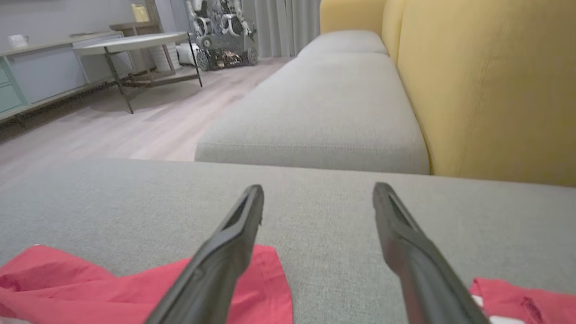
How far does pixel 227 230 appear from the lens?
0.09 metres

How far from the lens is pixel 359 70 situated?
1.05 m

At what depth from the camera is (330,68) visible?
1088mm

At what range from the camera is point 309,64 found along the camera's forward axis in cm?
120.5

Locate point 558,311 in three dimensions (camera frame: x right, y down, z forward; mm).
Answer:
(200, 111, 172)

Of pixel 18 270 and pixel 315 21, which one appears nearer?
pixel 18 270

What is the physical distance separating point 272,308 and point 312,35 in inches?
151.99

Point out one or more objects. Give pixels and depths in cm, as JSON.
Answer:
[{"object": "garment", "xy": [88, 293], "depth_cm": 23.7}, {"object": "cloth", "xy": [557, 314], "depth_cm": 16.9}]

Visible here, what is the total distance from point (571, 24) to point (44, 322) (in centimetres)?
67.2

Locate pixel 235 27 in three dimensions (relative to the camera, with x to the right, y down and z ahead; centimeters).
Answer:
(-62.7, -160.5, 336.3)

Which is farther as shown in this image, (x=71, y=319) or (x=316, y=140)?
(x=316, y=140)

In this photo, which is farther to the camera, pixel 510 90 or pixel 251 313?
pixel 510 90

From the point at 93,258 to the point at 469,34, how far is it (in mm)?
634

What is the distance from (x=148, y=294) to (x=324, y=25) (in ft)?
9.93

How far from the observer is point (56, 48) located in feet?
7.05

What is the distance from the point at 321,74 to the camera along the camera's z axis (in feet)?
3.37

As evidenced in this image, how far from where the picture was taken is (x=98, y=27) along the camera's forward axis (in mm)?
2867

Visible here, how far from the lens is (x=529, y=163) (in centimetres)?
43.9
